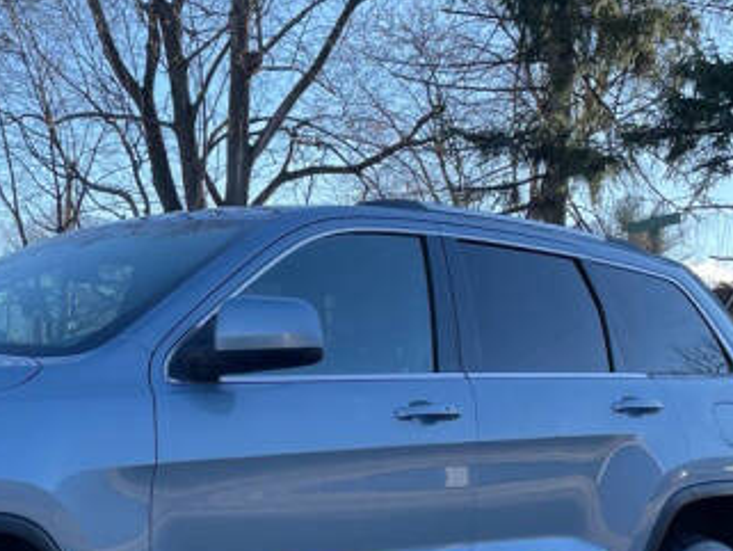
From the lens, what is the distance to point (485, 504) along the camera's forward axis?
463cm

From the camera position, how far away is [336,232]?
180 inches

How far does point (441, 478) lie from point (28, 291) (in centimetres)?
141

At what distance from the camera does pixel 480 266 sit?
5025 millimetres

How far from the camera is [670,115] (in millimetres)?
20114

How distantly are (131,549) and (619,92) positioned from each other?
18151 mm

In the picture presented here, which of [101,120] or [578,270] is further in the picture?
[101,120]

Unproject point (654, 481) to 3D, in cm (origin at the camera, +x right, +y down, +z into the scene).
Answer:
(100, 72, 528)

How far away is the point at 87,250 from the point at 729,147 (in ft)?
54.1

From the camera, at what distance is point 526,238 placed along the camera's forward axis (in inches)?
208

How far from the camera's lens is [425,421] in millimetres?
4474

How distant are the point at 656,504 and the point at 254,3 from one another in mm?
17330

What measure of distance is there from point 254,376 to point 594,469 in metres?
1.50

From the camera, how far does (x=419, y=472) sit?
14.5 feet

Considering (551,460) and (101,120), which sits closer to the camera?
(551,460)

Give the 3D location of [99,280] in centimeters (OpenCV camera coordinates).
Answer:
(-81, 1, 442)

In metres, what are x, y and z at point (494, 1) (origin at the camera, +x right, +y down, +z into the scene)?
(1.67, -3.65, 20.70)

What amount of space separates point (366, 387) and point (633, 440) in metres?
1.28

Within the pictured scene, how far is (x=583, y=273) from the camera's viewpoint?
5.50 m

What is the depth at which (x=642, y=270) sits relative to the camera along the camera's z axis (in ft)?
19.1
